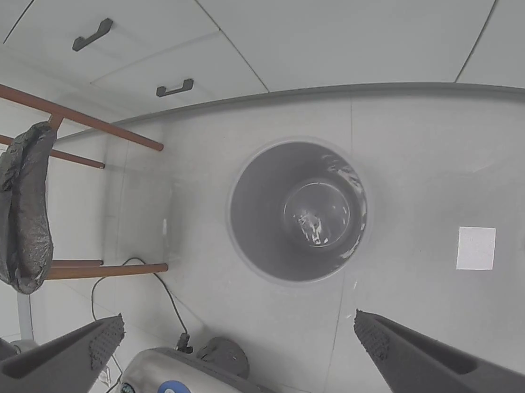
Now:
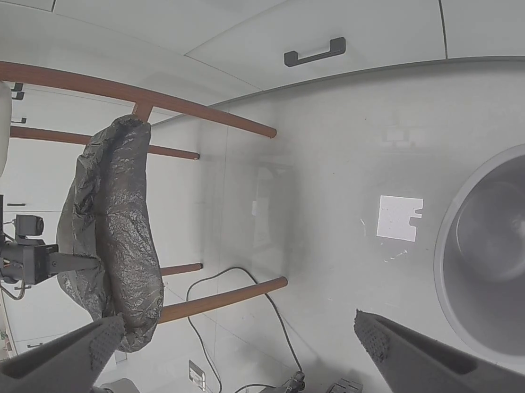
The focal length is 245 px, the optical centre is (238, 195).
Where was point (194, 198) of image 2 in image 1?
[98, 203]
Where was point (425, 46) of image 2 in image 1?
[247, 84]
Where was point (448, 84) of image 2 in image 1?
[284, 111]
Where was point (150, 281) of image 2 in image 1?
[44, 239]
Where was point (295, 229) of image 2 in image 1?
[173, 223]
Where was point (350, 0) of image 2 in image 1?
[185, 57]
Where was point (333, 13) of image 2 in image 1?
[179, 64]
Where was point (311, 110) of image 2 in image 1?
[189, 130]
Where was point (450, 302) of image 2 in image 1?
[240, 244]
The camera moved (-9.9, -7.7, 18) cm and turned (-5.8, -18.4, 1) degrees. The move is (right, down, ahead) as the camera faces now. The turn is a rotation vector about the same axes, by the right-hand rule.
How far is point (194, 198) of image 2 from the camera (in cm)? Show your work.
Same point in image 1: (98, 203)
Lens distortion: too large to triangulate
Depth by eye: about 92.6 cm
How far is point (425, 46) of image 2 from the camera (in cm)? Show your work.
Same point in image 1: (247, 84)
Lens distortion: too large to triangulate
Depth by eye: about 27.0 cm
